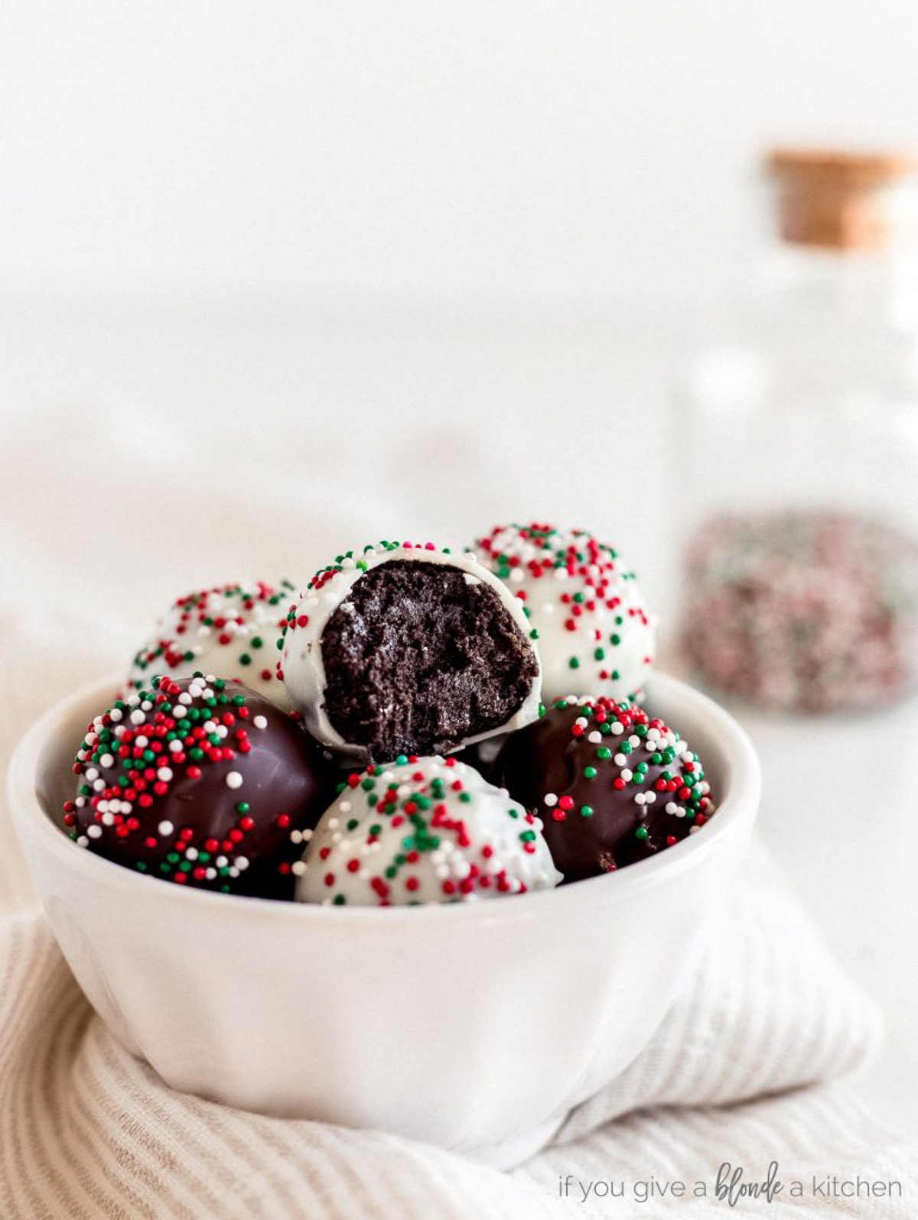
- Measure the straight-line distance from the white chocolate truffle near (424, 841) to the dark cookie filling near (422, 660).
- ~3.4 cm
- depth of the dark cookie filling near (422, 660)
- ~32.8 cm
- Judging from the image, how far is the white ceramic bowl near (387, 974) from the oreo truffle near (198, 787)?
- ~4.1 cm
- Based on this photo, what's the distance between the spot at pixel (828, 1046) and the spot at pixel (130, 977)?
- ~13.7 cm
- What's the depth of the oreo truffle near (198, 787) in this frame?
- ~31.4 cm
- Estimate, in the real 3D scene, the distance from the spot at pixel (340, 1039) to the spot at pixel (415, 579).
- ~7.3 cm
